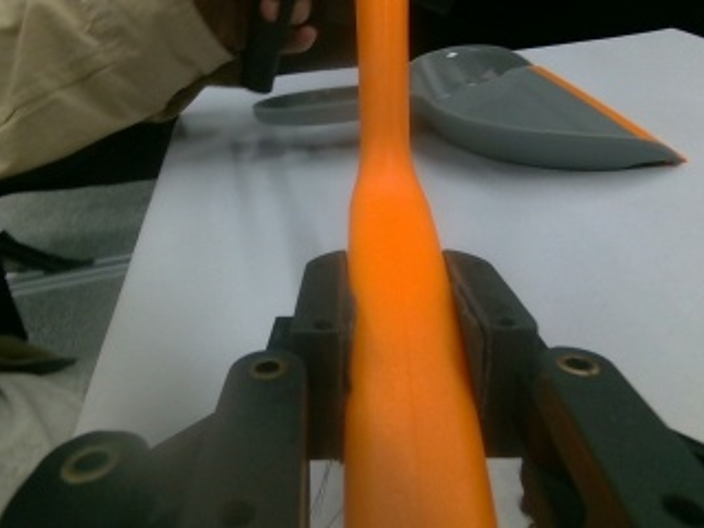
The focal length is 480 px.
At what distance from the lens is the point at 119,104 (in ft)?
0.985

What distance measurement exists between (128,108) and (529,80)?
0.308 m

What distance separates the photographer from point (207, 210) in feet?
0.936

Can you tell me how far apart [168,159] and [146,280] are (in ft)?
0.429

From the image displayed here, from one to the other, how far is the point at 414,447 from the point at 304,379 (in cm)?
2.0

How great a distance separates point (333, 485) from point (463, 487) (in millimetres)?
99

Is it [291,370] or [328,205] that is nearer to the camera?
[291,370]

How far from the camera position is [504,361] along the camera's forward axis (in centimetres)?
7.6

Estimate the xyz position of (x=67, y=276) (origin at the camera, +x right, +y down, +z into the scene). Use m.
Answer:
(-0.772, 0.033, 1.291)

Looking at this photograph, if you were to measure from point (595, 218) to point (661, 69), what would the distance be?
0.249m

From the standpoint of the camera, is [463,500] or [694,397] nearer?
[463,500]

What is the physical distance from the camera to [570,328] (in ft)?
0.645

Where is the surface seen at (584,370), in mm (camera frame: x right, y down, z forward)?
(34, 16, 70)

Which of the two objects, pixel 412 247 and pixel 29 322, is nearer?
pixel 412 247

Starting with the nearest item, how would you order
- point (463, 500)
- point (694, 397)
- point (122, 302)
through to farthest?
point (463, 500) → point (694, 397) → point (122, 302)

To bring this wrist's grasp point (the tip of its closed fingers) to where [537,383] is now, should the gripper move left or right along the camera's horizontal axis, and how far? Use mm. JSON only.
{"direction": "right", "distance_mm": 18}

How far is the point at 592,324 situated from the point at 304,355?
0.162 m

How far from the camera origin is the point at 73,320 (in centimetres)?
115.8

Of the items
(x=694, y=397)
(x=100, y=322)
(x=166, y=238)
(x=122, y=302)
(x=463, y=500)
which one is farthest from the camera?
(x=100, y=322)

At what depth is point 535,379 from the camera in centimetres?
7.1

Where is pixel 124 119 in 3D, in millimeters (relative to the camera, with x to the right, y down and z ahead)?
(-148, -94, 309)

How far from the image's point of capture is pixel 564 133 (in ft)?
0.894

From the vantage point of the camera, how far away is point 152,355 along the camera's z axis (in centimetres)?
20.4

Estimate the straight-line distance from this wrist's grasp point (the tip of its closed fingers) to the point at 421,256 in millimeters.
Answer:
20

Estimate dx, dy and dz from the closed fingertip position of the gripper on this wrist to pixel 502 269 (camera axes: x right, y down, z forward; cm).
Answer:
(6.3, -0.4, 11.5)

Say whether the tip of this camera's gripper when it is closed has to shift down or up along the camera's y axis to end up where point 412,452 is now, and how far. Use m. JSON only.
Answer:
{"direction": "down", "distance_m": 0.022}

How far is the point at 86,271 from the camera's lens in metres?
1.293
